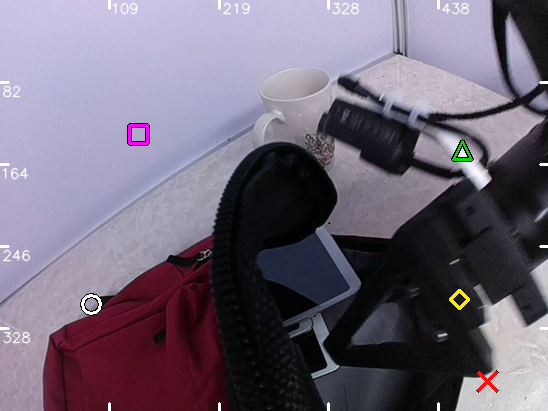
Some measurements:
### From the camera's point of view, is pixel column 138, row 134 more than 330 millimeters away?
Yes

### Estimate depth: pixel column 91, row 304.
Roughly 376 millimeters

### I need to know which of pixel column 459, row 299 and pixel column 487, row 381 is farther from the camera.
Pixel column 487, row 381

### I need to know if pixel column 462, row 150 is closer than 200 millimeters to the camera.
Yes

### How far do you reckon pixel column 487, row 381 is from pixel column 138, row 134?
Roughly 587 millimeters

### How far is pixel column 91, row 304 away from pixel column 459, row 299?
Roughly 455 millimeters

